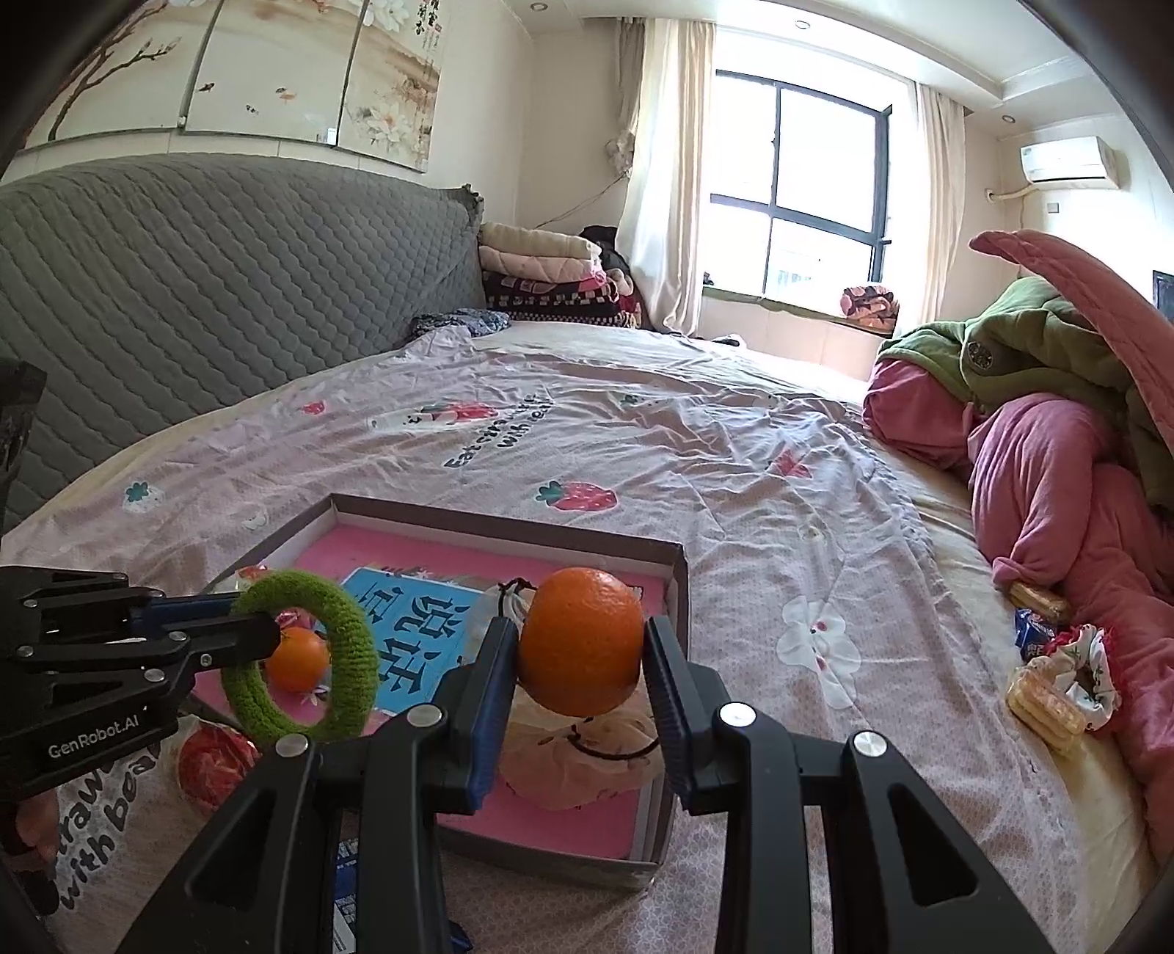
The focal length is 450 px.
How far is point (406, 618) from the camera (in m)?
0.268
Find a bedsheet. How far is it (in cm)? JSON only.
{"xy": [706, 392], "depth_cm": 77.3}
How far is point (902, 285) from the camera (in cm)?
206.5
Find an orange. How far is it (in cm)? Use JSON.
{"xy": [580, 643], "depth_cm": 10.2}
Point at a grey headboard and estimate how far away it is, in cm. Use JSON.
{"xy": [254, 282], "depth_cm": 66.8}
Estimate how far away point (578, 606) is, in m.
0.107
